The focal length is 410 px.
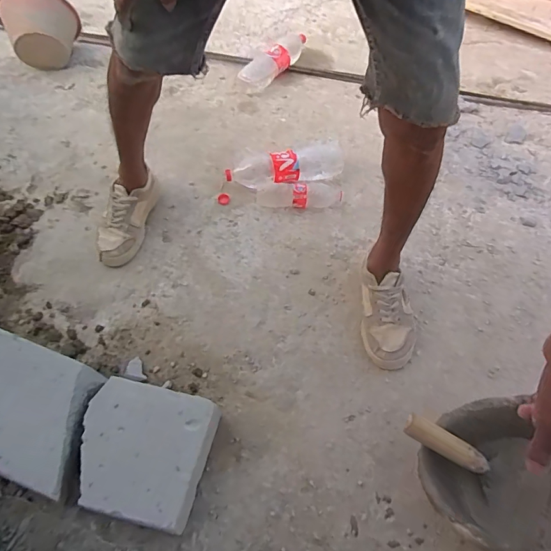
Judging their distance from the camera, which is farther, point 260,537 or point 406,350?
point 406,350

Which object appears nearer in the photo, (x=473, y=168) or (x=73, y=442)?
(x=73, y=442)

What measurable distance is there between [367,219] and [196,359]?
1.823 feet

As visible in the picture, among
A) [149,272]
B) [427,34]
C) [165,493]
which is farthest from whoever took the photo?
[149,272]

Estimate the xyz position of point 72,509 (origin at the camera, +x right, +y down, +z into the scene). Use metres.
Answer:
(-0.340, 0.392, 0.709)

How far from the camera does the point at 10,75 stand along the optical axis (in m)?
1.48

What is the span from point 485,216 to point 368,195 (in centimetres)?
31.3

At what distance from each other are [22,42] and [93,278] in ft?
3.35

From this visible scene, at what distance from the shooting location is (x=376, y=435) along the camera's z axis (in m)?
0.77

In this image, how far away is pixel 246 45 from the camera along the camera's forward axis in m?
1.62

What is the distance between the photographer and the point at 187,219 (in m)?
1.09

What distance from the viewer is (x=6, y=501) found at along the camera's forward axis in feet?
2.35

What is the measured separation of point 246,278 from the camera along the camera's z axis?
97.7 cm

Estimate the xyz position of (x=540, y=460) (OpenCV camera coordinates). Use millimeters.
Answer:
(258, 179, 399)

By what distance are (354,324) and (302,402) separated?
20.7 centimetres

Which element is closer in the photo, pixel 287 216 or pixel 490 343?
pixel 490 343

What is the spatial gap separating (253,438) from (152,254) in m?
0.51

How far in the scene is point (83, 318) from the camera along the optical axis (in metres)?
0.92

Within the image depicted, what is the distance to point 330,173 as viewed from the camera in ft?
3.77

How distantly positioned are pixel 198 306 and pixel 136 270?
7.55 inches

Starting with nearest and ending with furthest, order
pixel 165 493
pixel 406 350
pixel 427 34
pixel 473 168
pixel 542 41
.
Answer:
1. pixel 427 34
2. pixel 165 493
3. pixel 406 350
4. pixel 473 168
5. pixel 542 41

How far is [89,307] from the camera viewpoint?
934 millimetres

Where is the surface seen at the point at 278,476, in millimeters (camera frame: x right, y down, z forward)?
(5, 354, 735)
